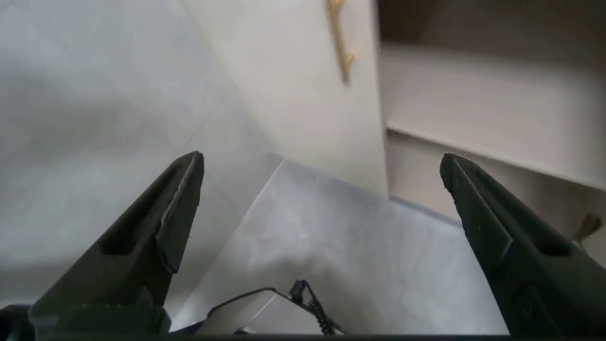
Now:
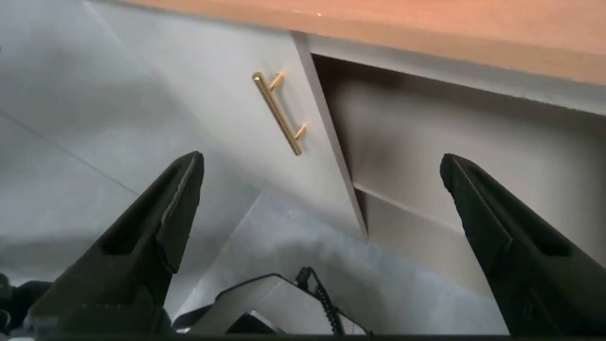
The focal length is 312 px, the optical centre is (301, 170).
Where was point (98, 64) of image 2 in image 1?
[145, 17]
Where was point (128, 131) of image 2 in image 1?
[164, 87]
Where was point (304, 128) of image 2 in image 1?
[352, 55]
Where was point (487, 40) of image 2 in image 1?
out of view
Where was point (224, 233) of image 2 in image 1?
[240, 209]
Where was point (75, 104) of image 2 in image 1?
[122, 53]
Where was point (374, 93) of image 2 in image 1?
[395, 54]
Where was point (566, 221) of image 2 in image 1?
[581, 143]
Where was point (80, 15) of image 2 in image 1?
out of view
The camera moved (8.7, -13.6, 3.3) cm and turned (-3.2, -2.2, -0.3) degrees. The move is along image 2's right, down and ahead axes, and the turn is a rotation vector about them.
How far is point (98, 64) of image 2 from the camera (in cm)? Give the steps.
Match in image 1: (145, 17)
Lens distortion: small
Corrected for the turn = (145, 17) rotated by (3.2, 2.2, 0.3) degrees = (156, -3)
Parallax in y = -3 - 64 = -67 px
Pixels from centre = -3 - 170 = -173 px
Depth = (focal length * move down - pixels from centre * move ahead) / parallax = (312 * (-13.6) - (-173) * 3.3) / (-67) = (-4243.2 - (-570.9)) / (-67) = -3672.3 / (-67) = 54.8 cm
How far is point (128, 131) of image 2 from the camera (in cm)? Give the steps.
Match in image 1: (164, 87)
Lens distortion: small
Corrected for the turn = (164, 87) rotated by (3.2, 2.2, 0.3) degrees = (176, 69)
Parallax in y = 69 - 131 = -62 px
Pixels from centre = 69 - 170 = -101 px
Depth = (focal length * move down - pixels from centre * move ahead) / parallax = (312 * (-13.6) - (-101) * 3.3) / (-62) = (-4243.2 - (-333.3)) / (-62) = -3909.9 / (-62) = 63.1 cm
